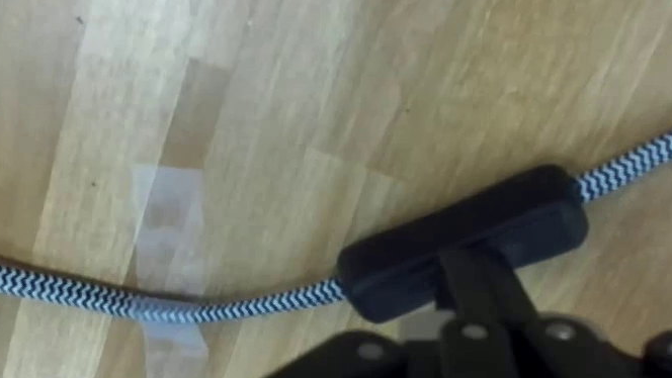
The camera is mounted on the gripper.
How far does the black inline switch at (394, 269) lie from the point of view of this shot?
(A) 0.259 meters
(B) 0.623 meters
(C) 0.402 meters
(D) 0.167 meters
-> D
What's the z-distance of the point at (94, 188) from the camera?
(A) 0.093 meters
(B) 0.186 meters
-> B
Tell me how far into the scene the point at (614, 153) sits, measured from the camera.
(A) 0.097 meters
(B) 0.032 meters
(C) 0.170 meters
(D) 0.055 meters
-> C
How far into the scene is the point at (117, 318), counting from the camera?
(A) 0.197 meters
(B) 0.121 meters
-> A
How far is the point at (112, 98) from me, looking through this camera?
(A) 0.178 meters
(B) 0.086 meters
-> A
